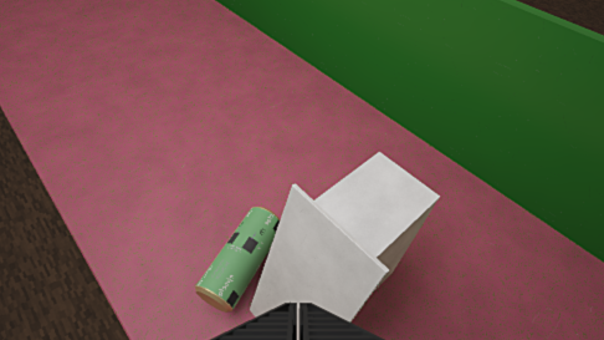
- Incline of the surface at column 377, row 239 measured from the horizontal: 0°
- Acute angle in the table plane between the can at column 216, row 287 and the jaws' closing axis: 63°
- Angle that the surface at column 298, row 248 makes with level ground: 71°
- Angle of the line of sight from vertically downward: 39°
